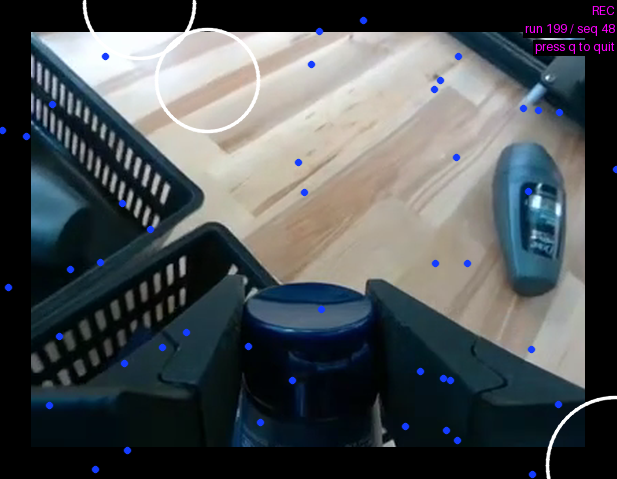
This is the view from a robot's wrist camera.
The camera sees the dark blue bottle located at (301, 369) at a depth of 3.3 inches.
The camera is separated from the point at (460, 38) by 19.9 inches.
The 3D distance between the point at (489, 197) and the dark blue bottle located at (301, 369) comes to 12.8 inches.
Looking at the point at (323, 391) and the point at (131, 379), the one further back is the point at (323, 391).
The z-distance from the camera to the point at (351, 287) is 10.9 inches.
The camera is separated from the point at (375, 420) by 3.6 inches.
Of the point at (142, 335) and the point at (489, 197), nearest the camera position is the point at (142, 335).
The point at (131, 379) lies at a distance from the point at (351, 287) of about 8.7 inches.
